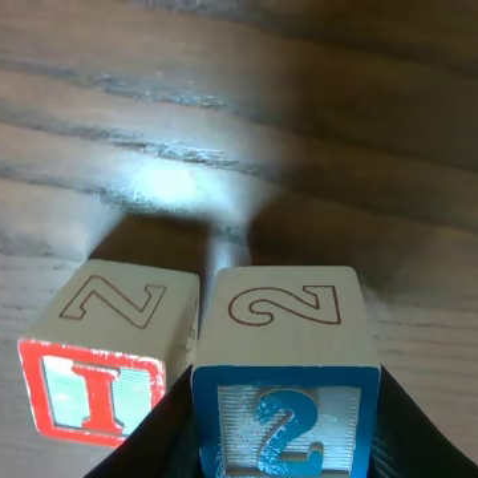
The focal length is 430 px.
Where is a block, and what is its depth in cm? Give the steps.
Pixel: (286, 367)
Edge pixels: (193, 371), (380, 372)
Size in pixels = √((380 - 193)² + (372 - 371)²) = 187 px
Actual size ≈ 3.0 cm
Distance = focal length × actual size / size in pixels = 430 × 3.0 / 187 = 6.9 cm
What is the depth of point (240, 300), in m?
0.083
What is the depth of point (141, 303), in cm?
9.6
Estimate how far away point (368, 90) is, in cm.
8.6
